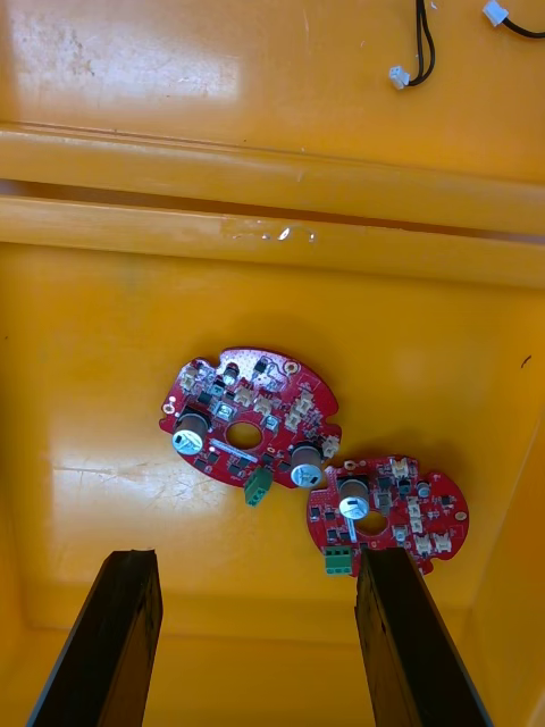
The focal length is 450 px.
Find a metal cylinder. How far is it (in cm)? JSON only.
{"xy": [190, 433], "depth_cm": 22.1}
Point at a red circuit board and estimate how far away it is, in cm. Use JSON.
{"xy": [445, 508], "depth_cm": 24.7}
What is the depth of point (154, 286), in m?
0.218
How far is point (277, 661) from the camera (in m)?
0.302
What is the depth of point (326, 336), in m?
0.227
